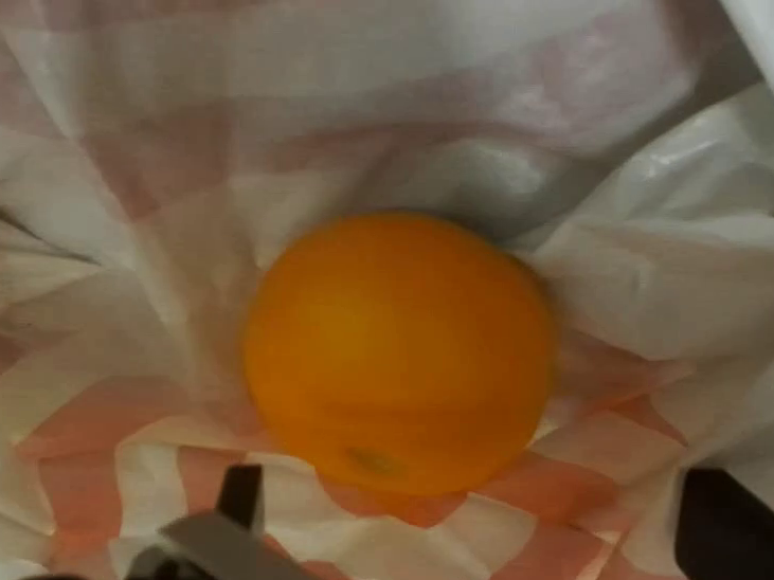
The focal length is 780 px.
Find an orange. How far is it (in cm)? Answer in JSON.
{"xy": [397, 350], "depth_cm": 18.5}
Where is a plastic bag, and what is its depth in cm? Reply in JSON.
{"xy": [757, 276], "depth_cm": 17.1}
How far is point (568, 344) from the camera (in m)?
0.22
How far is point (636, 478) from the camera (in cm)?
23.4
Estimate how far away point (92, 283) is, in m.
0.23
